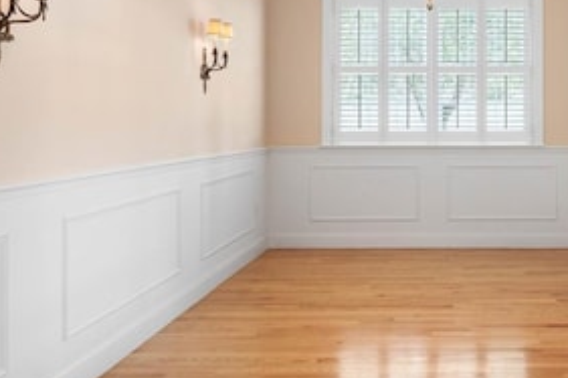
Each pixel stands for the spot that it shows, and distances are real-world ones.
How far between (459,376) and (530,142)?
3376mm

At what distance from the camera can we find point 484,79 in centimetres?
584

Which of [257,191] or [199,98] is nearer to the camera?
[199,98]

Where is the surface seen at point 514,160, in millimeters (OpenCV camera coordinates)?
(2123, -249, 5754)

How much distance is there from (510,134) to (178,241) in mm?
3255

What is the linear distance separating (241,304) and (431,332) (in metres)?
1.35

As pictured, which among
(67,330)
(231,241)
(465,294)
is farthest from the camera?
(231,241)

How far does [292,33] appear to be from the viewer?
604cm

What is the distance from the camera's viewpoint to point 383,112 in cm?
607

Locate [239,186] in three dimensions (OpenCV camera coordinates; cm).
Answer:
(-33, -3, 542)

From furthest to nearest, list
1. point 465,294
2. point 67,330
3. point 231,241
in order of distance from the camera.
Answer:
point 231,241, point 465,294, point 67,330

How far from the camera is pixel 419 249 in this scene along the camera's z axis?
19.4 ft

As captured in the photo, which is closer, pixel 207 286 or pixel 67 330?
pixel 67 330

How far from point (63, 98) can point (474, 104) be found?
13.2 ft

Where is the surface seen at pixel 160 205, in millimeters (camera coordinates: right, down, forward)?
(-676, 75, 3970)

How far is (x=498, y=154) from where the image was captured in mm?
5788

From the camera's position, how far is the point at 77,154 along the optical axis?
3.08 metres

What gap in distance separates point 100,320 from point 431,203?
11.2ft

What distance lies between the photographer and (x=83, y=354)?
3.26 metres

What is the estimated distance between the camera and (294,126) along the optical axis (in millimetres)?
6127

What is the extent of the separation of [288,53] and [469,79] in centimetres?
173

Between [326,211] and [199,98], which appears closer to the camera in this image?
[199,98]

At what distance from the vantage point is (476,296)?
4.34 meters
